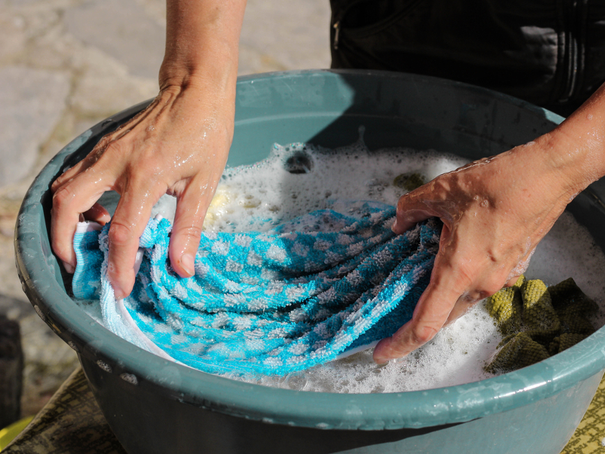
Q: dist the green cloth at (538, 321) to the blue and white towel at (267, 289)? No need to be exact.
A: 24 cm.
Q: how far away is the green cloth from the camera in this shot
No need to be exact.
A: 70 cm.
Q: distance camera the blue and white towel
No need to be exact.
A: 72 cm.
